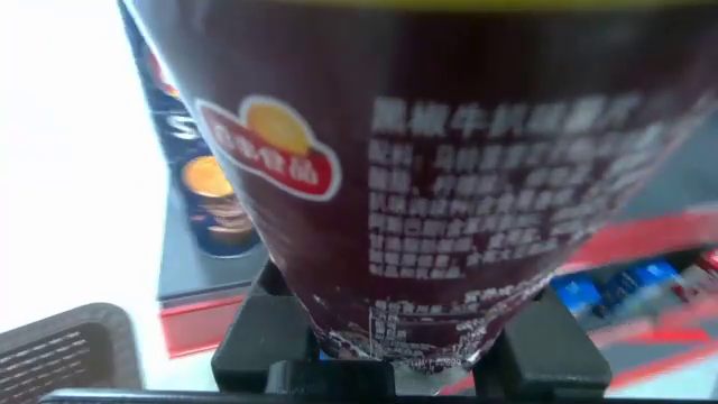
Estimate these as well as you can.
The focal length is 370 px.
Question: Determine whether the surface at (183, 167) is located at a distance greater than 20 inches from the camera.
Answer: Nope.

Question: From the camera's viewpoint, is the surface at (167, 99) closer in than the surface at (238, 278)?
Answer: Yep.

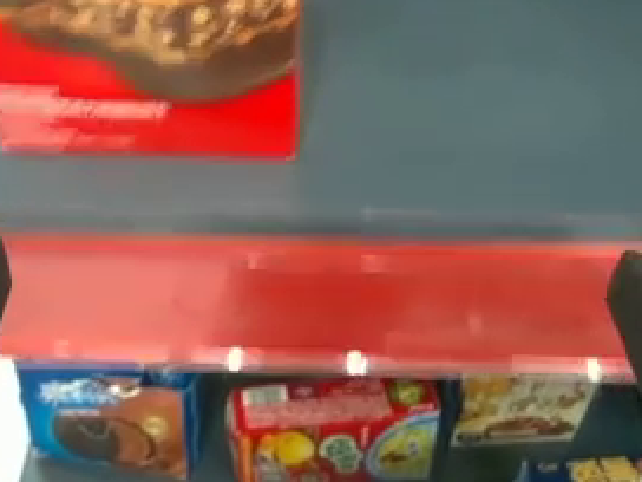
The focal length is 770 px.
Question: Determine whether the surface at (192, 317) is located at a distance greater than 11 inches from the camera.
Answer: Nope.

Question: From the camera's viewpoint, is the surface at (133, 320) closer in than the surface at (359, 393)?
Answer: Yep.

